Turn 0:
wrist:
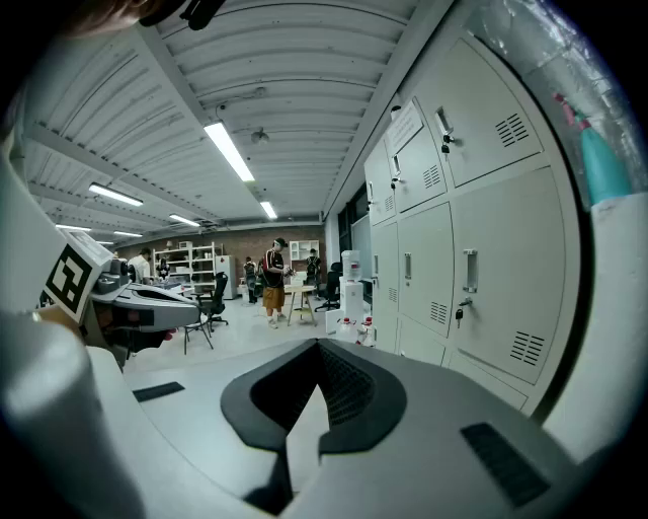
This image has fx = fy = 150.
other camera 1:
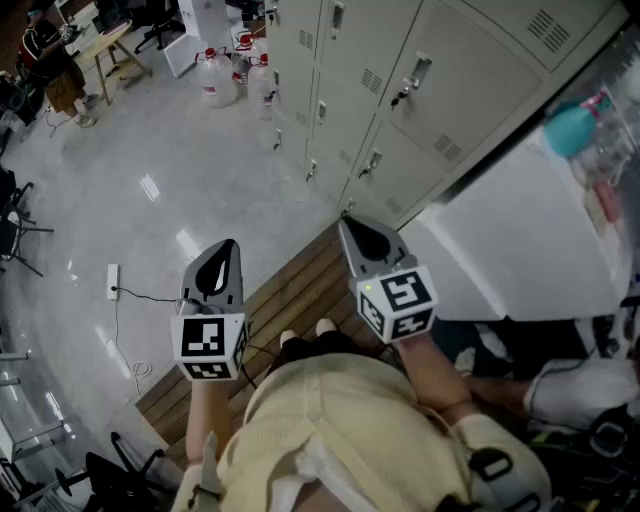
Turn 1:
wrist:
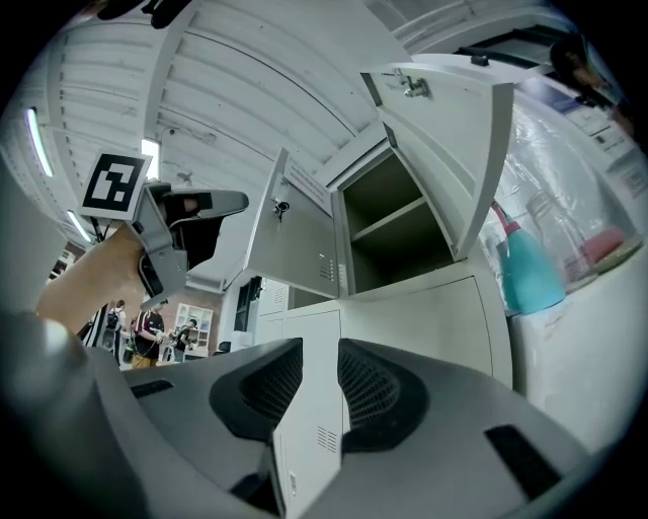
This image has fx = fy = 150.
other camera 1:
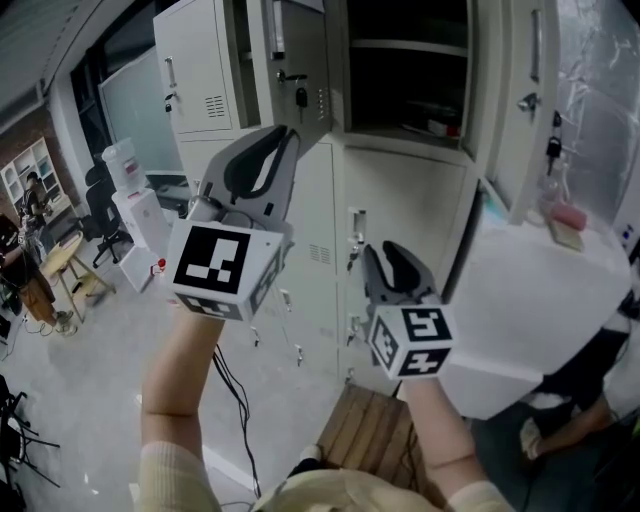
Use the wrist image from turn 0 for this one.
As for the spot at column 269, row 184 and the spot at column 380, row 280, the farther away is the spot at column 269, row 184.
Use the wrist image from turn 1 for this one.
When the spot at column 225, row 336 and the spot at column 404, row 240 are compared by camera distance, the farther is the spot at column 225, row 336.
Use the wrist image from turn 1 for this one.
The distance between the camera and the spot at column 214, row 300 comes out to 393 centimeters.
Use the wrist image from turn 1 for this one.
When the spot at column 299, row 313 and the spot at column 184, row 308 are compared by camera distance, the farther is the spot at column 184, row 308.
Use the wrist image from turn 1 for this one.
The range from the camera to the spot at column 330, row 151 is 136 centimeters.
